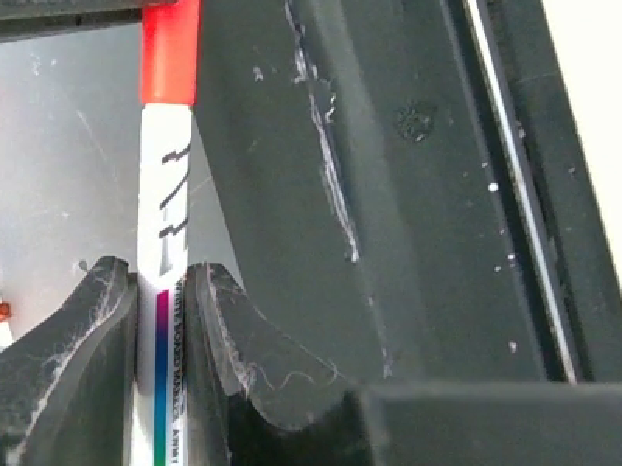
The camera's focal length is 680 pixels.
Operator: Which is nearer to us in this shot, point (64,336) or point (358,10)?
Robot: point (64,336)
Operator: Tell me the distance from the viewpoint to point (61,247). Roughly is fine.
Robot: 0.44 m
Operator: From the camera's point of view, is point (134,316) more than 0.089 m away? Yes or no?
Robot: yes
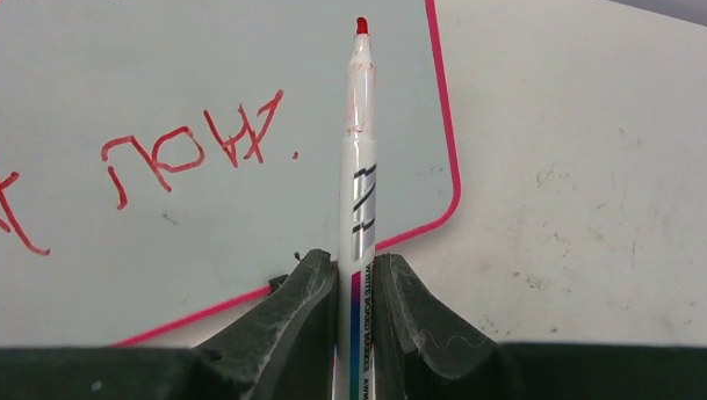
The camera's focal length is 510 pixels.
Operator: Which is nearer to us in this shot, point (311,122) or point (520,104)?
Robot: point (311,122)
Operator: Tell me the distance from the viewpoint to point (236,99). Roughly is fine.
Robot: 0.28 m
Operator: From the camera's point of view, is point (392,130) more than 0.2 m away? Yes or no?
Robot: yes
